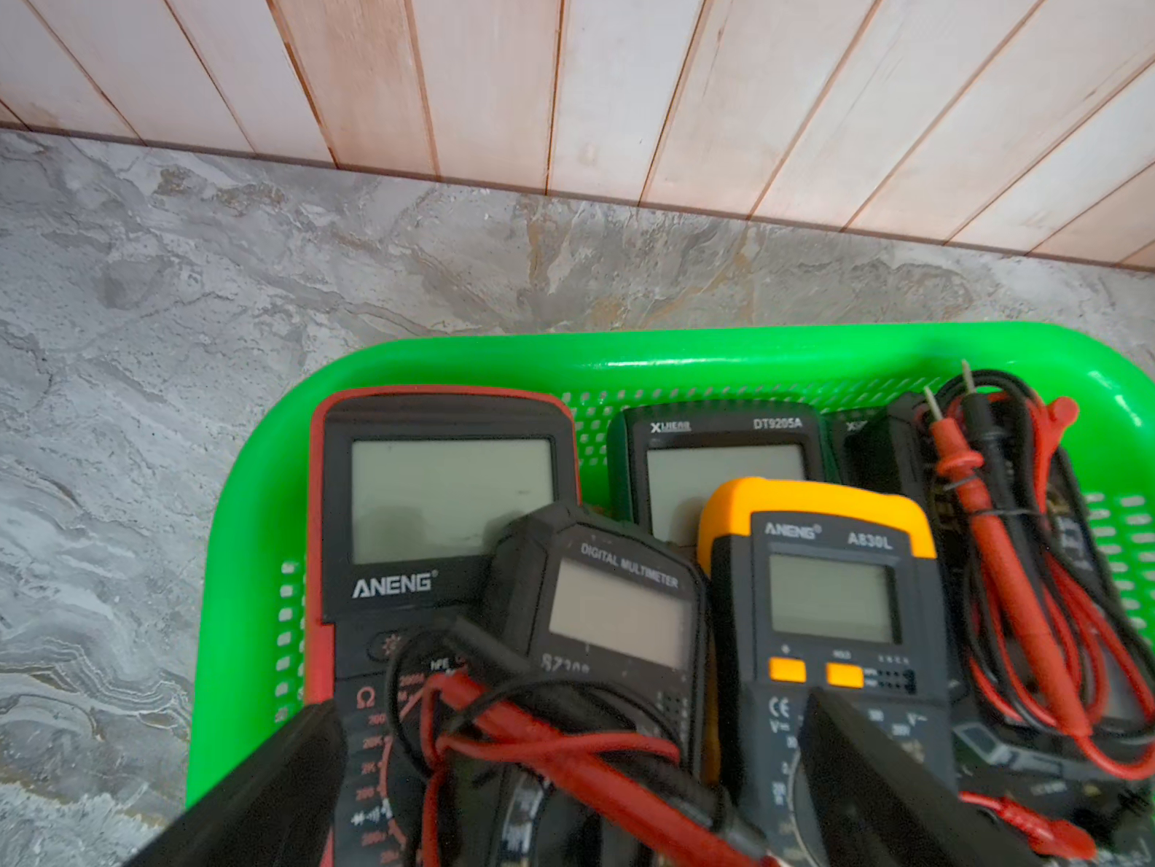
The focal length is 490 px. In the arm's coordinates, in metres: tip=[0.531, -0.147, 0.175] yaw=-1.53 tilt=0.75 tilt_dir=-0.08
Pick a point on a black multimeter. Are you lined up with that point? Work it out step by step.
Black multimeter: at (616, 614)
Going straight down, the gripper lands at: (565, 699)
Gap right in the picture ≈ 0.017 m
Gap up in the picture ≈ 0.016 m
Picture right, in the arm's axes = (cos(yaw), sin(yaw)) = (cos(-1.53), sin(-1.53)) = (0.041, -0.999)
Picture up, in the arm's axes = (-sin(yaw), cos(yaw)) = (0.999, 0.041)
Move = gap right × picture right + gap up × picture up = 0.017 × (0.041, -0.999) + 0.016 × (0.999, 0.041) = (0.017, -0.016) m
Target = tip + move = (0.531, -0.147) + (0.017, -0.016) = (0.548, -0.163) m
Distance to move = √(0.017² + (-0.016)²) = 0.023 m
Lined up (within 0.02 m)? 0.023 ≥ 0.02, so no
